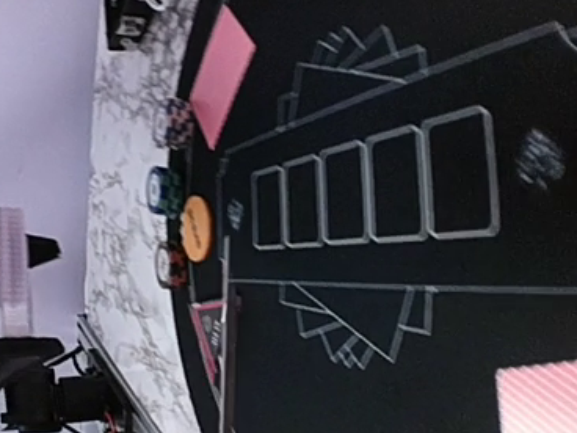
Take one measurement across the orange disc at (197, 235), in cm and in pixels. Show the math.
Real span ≈ 4.8 cm
Edge pixels: (197, 196), (197, 261)
Span in pixels = 261 − 196 = 65 px
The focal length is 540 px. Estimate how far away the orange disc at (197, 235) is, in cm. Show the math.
Depth = focal length × real span ÷ span in pixels = 540 × 4.8 ÷ 65 = 39.9 cm
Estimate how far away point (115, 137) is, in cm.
65.1
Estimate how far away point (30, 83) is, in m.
0.780
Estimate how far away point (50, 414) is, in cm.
62.7
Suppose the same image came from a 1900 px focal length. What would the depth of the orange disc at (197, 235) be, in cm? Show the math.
Depth = focal length × real span ÷ span in pixels = 1900 × 4.8 ÷ 65 = 140.3 cm
